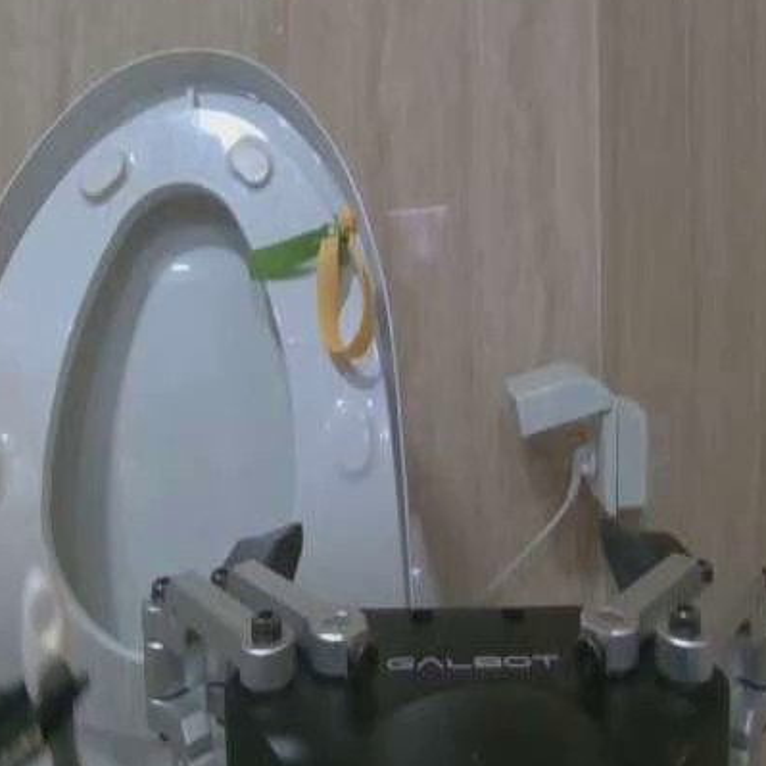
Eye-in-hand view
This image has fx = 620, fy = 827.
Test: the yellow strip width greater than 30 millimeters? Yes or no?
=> yes
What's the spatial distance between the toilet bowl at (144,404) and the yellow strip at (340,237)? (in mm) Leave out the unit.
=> 221
